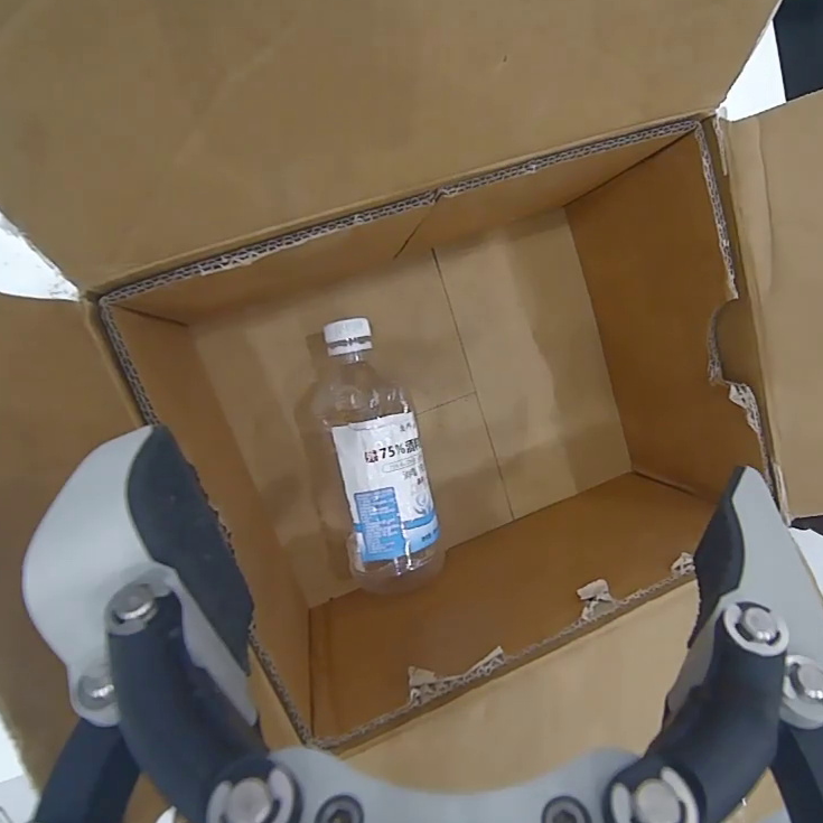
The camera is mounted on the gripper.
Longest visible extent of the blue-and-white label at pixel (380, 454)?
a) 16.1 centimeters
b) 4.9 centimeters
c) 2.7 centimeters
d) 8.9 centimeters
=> d
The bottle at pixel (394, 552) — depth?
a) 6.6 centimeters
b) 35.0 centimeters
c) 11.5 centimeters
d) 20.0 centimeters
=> b
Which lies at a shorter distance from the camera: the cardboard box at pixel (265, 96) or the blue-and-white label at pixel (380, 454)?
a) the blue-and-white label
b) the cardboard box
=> b
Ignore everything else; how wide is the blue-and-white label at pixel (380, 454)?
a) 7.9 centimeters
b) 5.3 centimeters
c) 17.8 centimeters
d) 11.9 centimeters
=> b
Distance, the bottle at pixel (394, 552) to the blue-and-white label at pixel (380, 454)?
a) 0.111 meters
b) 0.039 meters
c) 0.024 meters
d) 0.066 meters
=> d
